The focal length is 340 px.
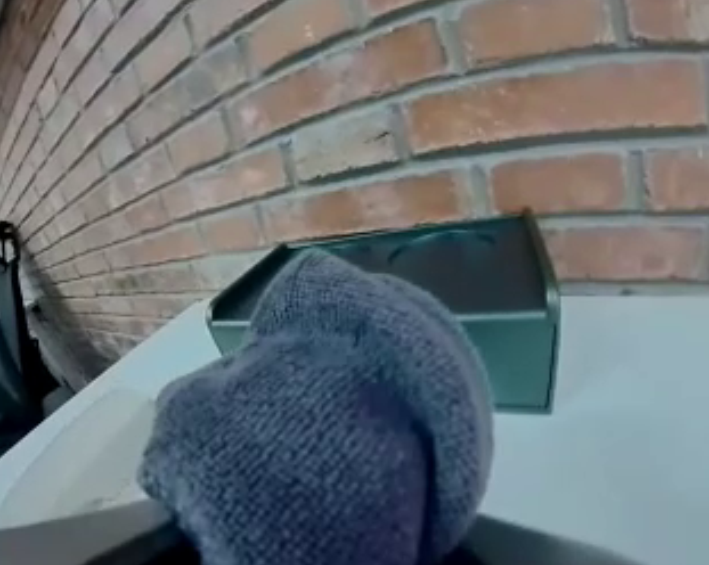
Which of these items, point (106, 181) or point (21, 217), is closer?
point (106, 181)

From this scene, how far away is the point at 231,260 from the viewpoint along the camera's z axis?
0.460 m

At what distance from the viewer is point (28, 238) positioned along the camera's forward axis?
86.7 centimetres

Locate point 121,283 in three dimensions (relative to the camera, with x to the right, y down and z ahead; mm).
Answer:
(-514, -5, 659)

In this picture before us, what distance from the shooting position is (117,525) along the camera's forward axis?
55 mm

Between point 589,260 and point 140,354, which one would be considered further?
point 140,354

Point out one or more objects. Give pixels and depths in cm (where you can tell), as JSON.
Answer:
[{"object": "dark green box", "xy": [466, 299], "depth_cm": 19.9}, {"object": "dark blue-grey knitted cloth", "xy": [331, 447]}]

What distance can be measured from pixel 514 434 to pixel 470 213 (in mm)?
184

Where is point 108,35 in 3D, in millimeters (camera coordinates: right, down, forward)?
(-320, -354, 348)

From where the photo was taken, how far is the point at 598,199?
24.9cm

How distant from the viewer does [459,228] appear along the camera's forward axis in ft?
0.963

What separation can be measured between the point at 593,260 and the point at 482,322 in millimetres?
166

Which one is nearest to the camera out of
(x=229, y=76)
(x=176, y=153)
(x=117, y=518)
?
(x=117, y=518)

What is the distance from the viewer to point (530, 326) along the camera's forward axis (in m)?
0.170

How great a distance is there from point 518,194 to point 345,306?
0.252 meters

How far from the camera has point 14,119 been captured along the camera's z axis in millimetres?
558

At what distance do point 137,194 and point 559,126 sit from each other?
555mm

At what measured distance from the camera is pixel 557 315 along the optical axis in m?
0.164
